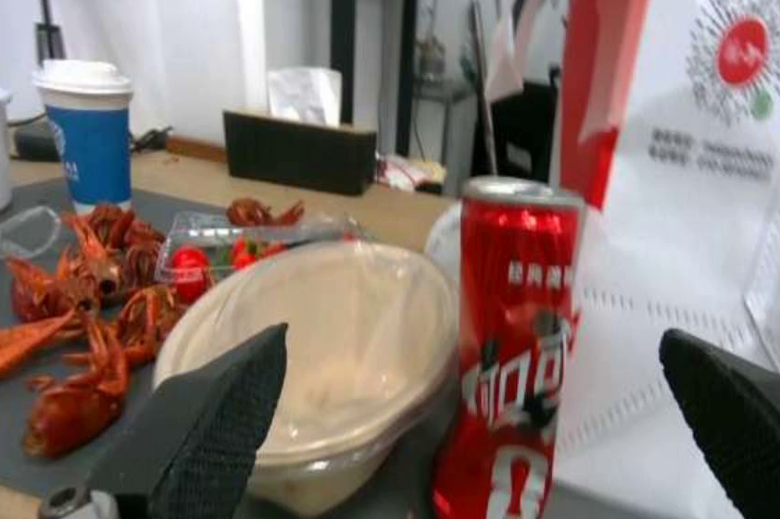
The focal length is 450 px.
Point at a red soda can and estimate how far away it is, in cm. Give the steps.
Location: (509, 368)
Edge pixels: (460, 365), (563, 376)
Span in pixels = sqrt((563 - 460)^2 + (376 - 365)^2) = 104 px
Physical span: about 4.7 cm
Distance from the camera = focal length * physical span / span in pixels = 450 * 4.7 / 104 = 20.3 cm
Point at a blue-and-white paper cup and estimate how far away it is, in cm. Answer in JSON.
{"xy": [84, 132], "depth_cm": 47.6}
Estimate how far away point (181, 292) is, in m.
0.365
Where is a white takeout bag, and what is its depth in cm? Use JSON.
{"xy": [730, 196], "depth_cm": 21.3}
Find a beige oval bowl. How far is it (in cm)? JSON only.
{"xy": [330, 346], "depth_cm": 29.3}
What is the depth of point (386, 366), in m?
0.278
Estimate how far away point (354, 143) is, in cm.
68.8
